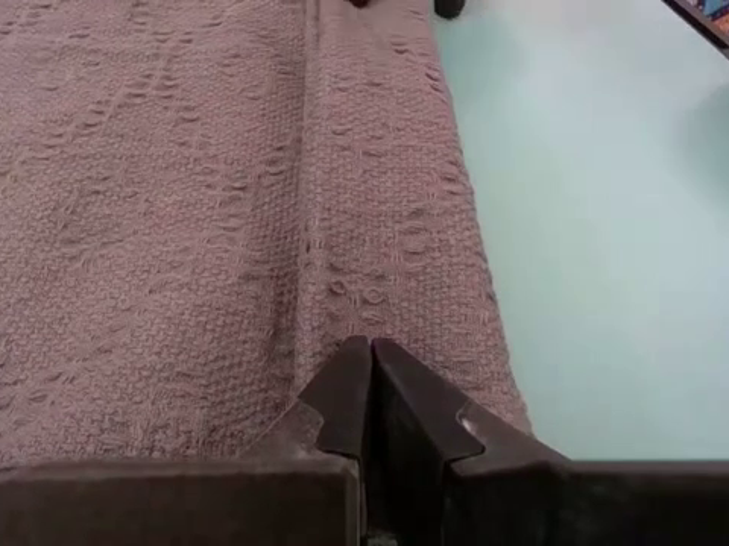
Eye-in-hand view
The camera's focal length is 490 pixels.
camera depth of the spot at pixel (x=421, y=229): 12.8cm
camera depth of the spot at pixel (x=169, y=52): 17.9cm
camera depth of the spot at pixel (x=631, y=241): 15.6cm
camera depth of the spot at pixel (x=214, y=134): 15.7cm
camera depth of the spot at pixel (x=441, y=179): 13.7cm
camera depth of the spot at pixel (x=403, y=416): 7.7cm
